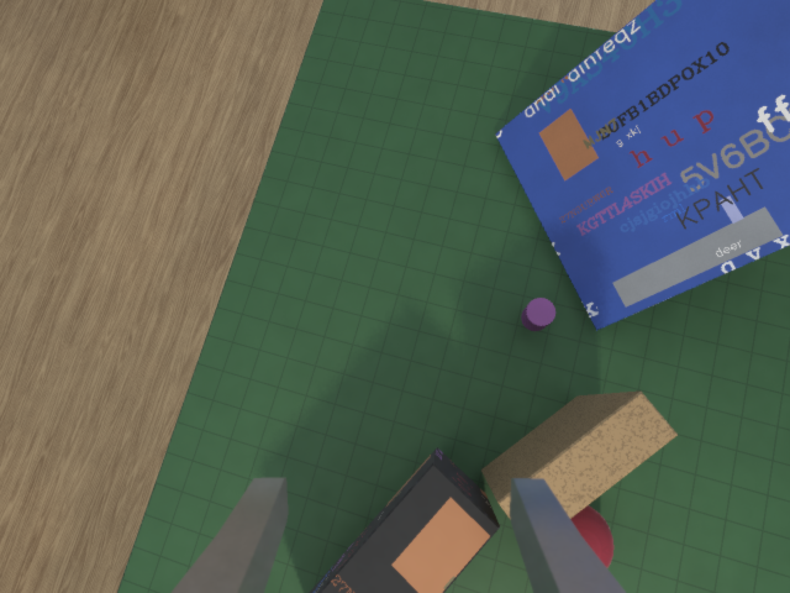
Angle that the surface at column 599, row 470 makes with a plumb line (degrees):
90
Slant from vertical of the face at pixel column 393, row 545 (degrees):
90
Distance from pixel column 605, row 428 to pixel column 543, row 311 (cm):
10.5
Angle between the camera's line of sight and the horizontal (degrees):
77
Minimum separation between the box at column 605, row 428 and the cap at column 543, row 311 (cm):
4.5
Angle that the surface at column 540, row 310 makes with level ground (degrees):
0
